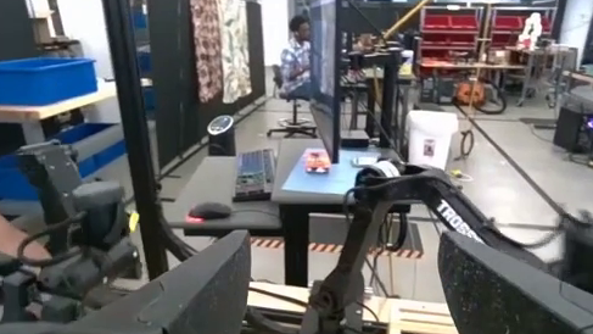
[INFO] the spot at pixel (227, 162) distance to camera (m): 1.6
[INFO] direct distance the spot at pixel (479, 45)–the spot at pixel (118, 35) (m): 5.6
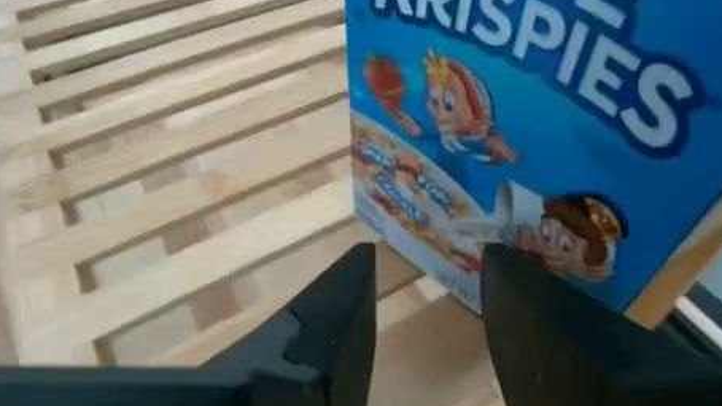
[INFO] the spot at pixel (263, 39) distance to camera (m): 0.2
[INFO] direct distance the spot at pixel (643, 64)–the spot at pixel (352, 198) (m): 0.1
